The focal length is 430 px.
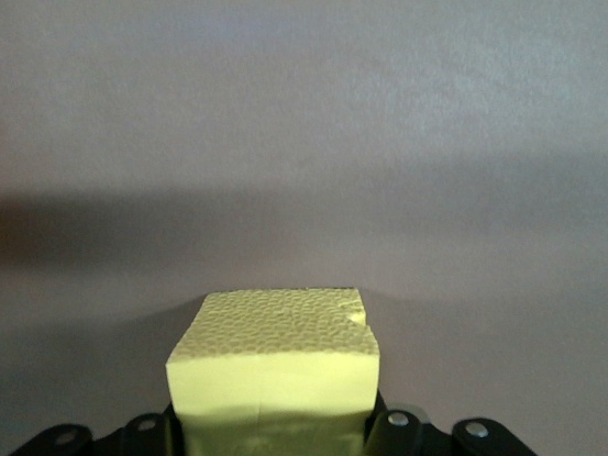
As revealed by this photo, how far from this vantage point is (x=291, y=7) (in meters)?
0.154

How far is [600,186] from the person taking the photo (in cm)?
16.8

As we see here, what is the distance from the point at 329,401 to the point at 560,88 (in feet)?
0.473

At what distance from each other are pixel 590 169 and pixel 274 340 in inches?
5.60

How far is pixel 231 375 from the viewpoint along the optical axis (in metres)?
0.113

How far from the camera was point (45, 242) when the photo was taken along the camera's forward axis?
0.166 meters

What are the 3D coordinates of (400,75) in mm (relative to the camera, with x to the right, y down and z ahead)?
(36, -58, 159)

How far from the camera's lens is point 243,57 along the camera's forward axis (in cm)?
15.6

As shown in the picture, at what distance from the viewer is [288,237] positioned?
16.8cm

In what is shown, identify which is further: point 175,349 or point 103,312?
point 103,312

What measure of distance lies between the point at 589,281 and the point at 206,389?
0.159 m

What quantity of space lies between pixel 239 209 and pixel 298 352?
0.228ft

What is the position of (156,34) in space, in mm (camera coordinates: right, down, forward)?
(-54, -71, 154)

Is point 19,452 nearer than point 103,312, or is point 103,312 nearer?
point 19,452

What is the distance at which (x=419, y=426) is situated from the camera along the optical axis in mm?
110

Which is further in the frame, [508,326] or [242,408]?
[508,326]

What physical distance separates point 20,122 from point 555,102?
0.669 ft

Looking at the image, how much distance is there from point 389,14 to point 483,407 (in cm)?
16.6

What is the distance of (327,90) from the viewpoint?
15.9 centimetres

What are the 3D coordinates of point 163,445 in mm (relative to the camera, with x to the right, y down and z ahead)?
(-34, 53, 103)

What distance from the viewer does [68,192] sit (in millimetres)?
163
